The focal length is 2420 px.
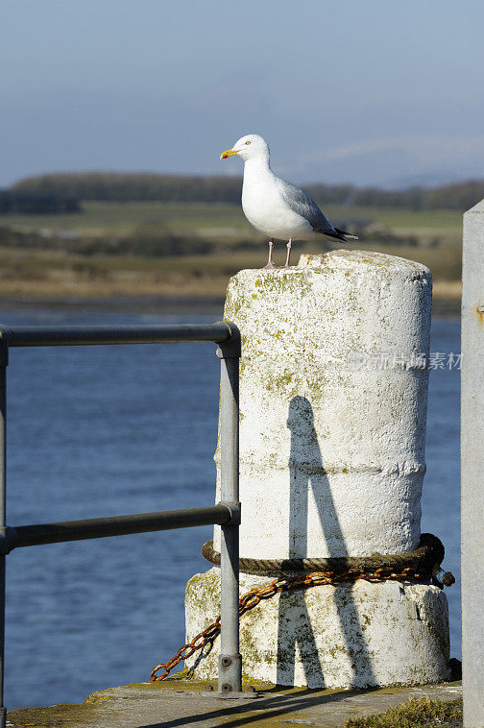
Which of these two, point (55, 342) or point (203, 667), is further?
point (203, 667)

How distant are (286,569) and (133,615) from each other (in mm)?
17094

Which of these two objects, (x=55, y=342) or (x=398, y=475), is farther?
(x=398, y=475)

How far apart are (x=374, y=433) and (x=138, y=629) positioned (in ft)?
53.7

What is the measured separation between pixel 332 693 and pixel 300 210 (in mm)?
2548

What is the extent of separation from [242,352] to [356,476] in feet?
2.25

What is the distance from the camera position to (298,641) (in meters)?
8.84

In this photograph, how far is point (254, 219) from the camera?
10.5 meters

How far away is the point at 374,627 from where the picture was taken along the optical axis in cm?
882

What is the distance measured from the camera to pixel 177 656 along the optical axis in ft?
29.1

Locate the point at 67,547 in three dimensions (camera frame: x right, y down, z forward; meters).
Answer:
(-2.43, 2.57, 33.82)

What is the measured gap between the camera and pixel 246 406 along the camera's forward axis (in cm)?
925

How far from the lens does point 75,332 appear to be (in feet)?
23.0

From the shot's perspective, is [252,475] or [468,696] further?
[252,475]

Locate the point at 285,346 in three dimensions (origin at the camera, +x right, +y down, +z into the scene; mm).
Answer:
(163, -66, 9055)

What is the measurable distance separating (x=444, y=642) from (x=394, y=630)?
1.40 ft

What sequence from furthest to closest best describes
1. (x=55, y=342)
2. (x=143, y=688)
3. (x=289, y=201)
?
(x=289, y=201) > (x=143, y=688) > (x=55, y=342)

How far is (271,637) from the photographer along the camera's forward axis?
350 inches

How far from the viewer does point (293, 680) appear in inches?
348

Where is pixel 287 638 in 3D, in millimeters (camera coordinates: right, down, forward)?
(167, 1002, 8861)

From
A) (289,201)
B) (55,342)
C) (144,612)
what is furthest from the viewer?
(144,612)

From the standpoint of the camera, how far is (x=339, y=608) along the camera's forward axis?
884 centimetres

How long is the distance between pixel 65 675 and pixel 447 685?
14969 millimetres
